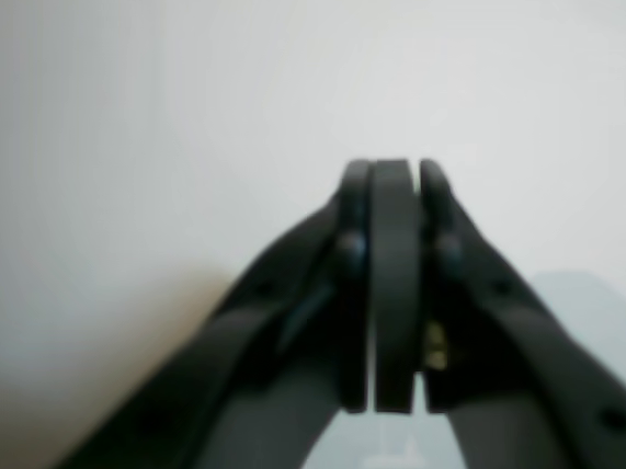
Which is nearer in depth, the spot at pixel column 501, row 49 or the spot at pixel column 271, row 202? Answer in a sentence. Answer: Between the spot at pixel column 271, row 202 and the spot at pixel column 501, row 49, the nearer to the camera turns out to be the spot at pixel column 501, row 49.
Is the spot at pixel column 276, row 64 nearer the camera than the spot at pixel column 211, row 396, or is it the reverse? Answer in a sentence. Answer: Of the spot at pixel column 276, row 64 and the spot at pixel column 211, row 396, the one in front from the camera's view is the spot at pixel column 211, row 396.
What distance is there between the spot at pixel column 271, row 202 and the spot at pixel column 238, row 14 (centimetres)? Answer in a sentence. Answer: The real-world distance between the spot at pixel column 271, row 202 and the spot at pixel column 238, row 14 is approximately 7.5 cm.
The spot at pixel column 541, row 368 and the spot at pixel column 238, row 14: how much farther off is the second one (centimetres)? Answer in a sentence. Answer: Along the optical axis, the spot at pixel column 238, row 14 is offset behind the spot at pixel column 541, row 368 by 16.4 cm.
Compute the depth of the spot at pixel column 601, row 103 in camera coordinates. (in centimetres) Answer in a sentence. Answer: The distance from the camera to the spot at pixel column 601, row 103 is 16.8 cm.
I'd like to know the distance between the spot at pixel column 211, row 396 and the spot at pixel column 501, row 49. (in centimetres) Answer in a sentence. Answer: The segment joining the spot at pixel column 211, row 396 and the spot at pixel column 501, row 49 has a length of 15.4 cm.
Could you work out the distance between the spot at pixel column 276, row 64 and the spot at pixel column 601, row 103 (centimetres)? Answer in a sentence. Answer: distance from the spot at pixel column 276, row 64 to the spot at pixel column 601, row 103 is roughly 11.4 cm
